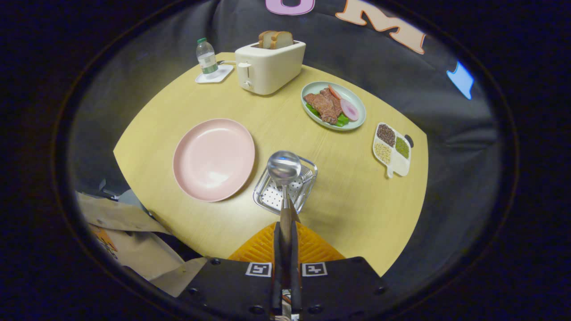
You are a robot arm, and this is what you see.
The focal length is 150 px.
**Question:** The empty pink plate at pixel 213,159 — depth?
**Answer:** 31.0 cm

**Question:** depth check: pixel 331,257 beyond the shiny metal spoon at pixel 283,169?
**Answer:** No

**Question:** need distance the shiny metal spoon at pixel 283,169 to pixel 414,160
**Answer:** 48.2 cm

**Question:** Which is more close to camera, pixel 353,77 or pixel 370,72?
**Answer:** Pixel 370,72

**Question:** What distance is pixel 345,167 from the camera at?
**Answer:** 33.8 cm

**Question:** Answer this for the image: pixel 353,94 closer to the camera than pixel 164,170?
**Answer:** No

